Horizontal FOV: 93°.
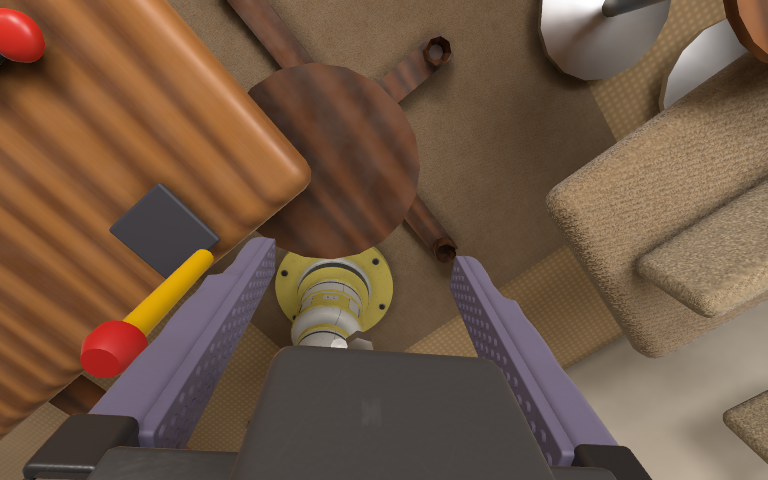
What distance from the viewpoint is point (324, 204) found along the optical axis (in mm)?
504

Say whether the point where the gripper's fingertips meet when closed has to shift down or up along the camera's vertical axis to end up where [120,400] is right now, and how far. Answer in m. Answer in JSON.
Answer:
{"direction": "down", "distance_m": 0.022}

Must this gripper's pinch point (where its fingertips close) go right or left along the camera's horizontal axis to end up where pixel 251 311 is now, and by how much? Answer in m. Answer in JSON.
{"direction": "left", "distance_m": 0.039}

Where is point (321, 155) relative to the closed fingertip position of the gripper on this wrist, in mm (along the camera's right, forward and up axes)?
(-73, 310, 121)

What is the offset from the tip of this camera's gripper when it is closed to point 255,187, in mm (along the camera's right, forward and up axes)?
(-143, 262, 73)

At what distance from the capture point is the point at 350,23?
1.029 meters

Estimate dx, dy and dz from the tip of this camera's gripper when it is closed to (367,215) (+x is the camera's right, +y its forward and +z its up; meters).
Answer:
(-0.015, 0.344, 0.045)

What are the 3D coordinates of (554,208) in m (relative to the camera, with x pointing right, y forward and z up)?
(0.334, 0.716, 0.062)

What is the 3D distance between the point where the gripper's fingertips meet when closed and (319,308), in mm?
888

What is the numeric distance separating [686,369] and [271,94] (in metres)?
1.564

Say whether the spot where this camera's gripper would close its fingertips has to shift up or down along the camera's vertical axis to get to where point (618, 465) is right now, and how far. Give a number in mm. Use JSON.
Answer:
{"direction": "down", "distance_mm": 34}

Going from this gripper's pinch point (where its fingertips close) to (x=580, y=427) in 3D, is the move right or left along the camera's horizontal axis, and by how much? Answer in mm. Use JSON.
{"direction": "right", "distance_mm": 52}

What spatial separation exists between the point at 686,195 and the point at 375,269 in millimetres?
866

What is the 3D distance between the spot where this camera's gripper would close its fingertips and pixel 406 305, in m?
1.245

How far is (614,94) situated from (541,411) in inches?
53.28

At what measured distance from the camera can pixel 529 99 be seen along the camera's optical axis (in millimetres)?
1126

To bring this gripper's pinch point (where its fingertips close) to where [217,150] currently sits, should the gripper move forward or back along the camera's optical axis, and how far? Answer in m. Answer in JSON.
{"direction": "forward", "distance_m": 0.244}

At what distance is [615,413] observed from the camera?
130.1 cm

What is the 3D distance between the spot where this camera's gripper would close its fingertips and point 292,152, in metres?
0.302

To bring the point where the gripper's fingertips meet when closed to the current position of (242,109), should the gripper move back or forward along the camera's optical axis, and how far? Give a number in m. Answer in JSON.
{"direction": "forward", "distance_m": 0.234}
